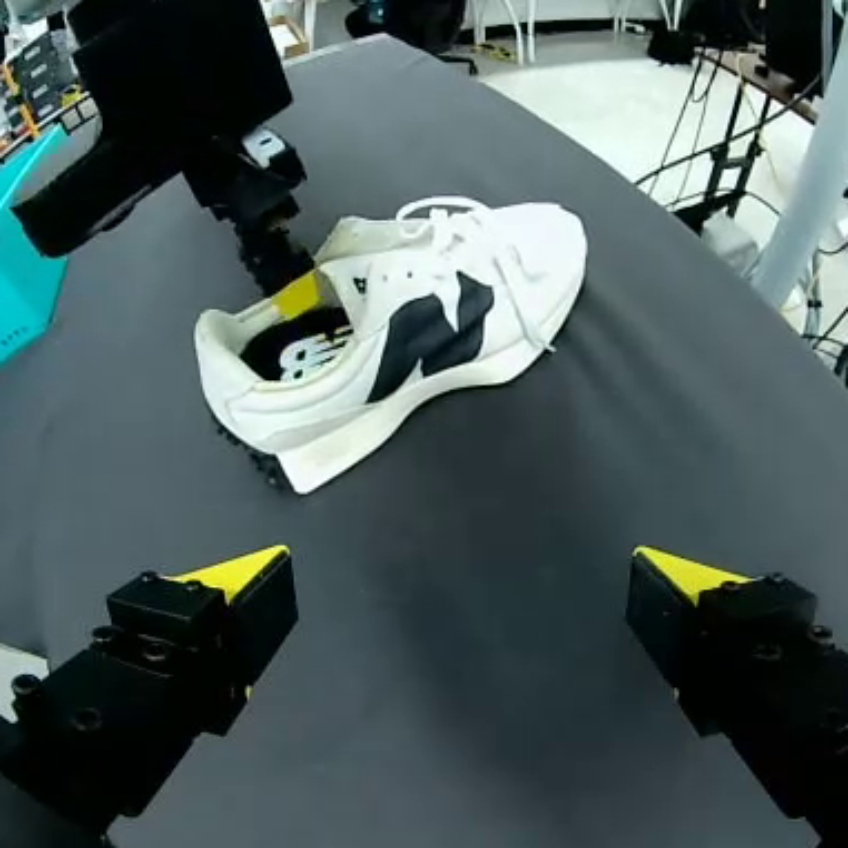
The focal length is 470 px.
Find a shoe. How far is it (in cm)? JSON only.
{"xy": [439, 301], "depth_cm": 26.2}
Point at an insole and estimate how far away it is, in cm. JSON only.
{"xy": [292, 350], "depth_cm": 25.9}
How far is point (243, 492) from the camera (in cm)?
28.6
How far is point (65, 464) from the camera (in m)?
0.30
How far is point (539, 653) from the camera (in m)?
0.22
